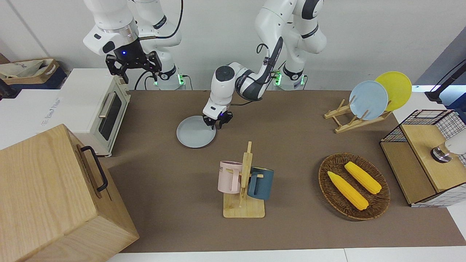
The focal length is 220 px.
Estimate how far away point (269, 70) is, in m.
0.84
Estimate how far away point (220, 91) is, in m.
0.81
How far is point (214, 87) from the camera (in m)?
0.82
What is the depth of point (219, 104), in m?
0.88
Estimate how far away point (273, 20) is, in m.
0.80
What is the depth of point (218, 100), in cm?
86.3
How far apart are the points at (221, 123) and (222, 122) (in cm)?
1.0
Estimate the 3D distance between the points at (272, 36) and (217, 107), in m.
0.33
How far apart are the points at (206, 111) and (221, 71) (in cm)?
17.2
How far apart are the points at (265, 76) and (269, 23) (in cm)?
18.4
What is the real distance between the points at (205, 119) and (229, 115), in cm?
11.6
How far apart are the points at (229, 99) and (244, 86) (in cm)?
7.7
